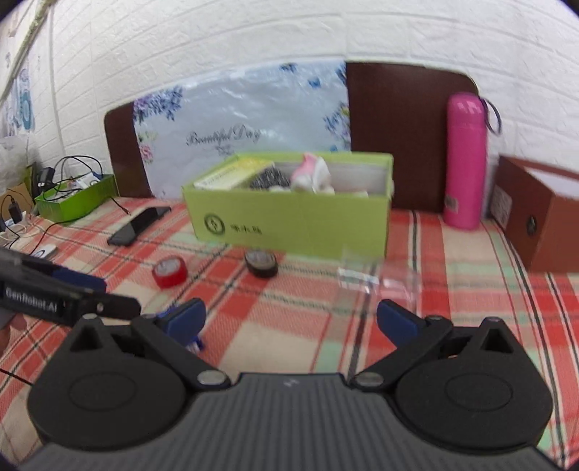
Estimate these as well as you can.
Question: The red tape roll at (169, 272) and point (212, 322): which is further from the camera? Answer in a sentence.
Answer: Of the red tape roll at (169, 272) and point (212, 322), the camera is farther from the red tape roll at (169, 272).

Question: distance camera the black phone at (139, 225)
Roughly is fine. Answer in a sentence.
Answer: The distance between the camera and the black phone at (139, 225) comes out to 0.46 m.

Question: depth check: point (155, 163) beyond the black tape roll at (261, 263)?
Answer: yes

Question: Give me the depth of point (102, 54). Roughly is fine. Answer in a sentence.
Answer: The range from the camera to point (102, 54) is 0.48 m.

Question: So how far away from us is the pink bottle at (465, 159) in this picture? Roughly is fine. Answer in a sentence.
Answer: The image puts the pink bottle at (465, 159) at a depth of 0.31 m.

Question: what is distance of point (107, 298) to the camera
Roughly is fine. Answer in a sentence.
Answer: Measured from the camera, point (107, 298) is 0.15 m away.

